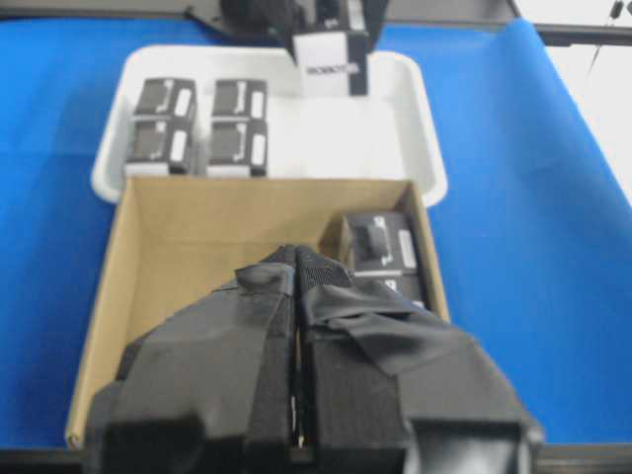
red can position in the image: not in the image
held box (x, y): <330, 64>
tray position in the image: <396, 149>
